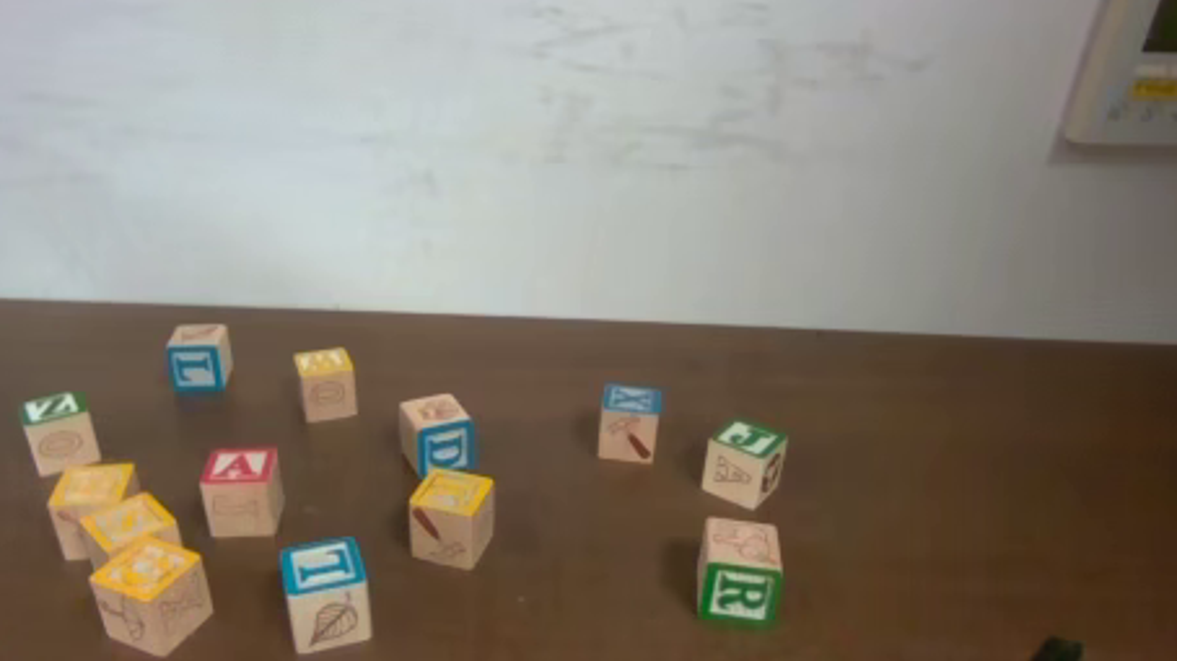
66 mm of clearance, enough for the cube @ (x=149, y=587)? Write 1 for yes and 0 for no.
1
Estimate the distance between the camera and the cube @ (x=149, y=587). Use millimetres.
318
